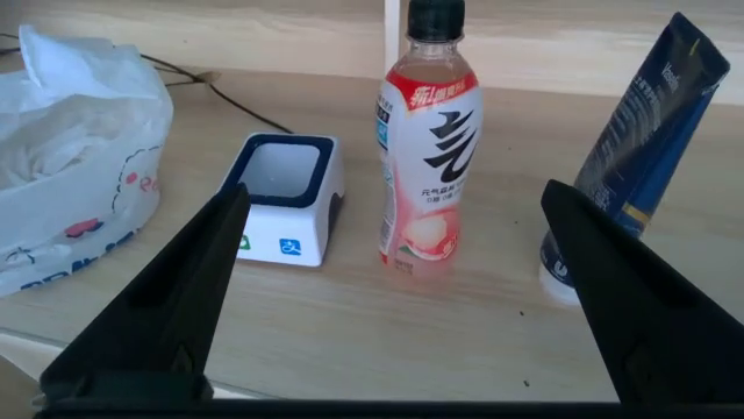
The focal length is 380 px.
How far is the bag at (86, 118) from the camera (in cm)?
35.2
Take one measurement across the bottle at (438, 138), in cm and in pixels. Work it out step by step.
Actual span ≈ 5.9 cm
Edge pixels: (378, 138), (478, 138)
Span in the image = 478 - 378 = 100 px
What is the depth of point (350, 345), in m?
0.275
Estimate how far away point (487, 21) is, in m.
0.524
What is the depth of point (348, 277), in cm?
31.8
